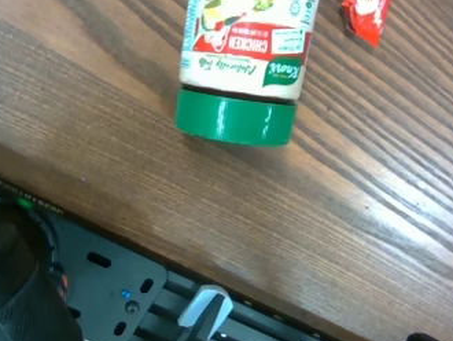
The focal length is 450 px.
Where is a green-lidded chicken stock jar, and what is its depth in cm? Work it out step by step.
Position in the image: (253, 2)
Endpoints: (182, 44), (305, 61)
Span in the image = sqrt((305 - 182)^2 + (61 - 44)^2) = 124 px
Actual span ≈ 6.2 cm
Distance = focal length * actual span / span in the image = 450 * 6.2 / 124 = 22.5 cm
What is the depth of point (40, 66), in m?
0.261
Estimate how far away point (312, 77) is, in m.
0.288
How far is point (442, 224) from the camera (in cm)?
33.8
